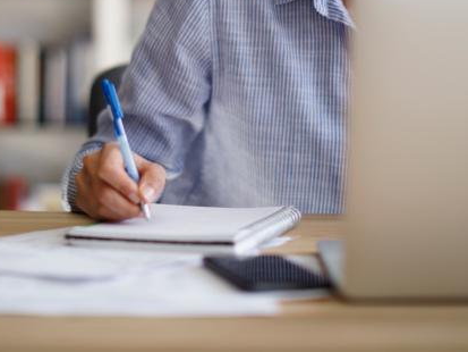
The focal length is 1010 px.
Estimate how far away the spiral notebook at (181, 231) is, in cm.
104.0
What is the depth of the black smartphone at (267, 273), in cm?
84.8
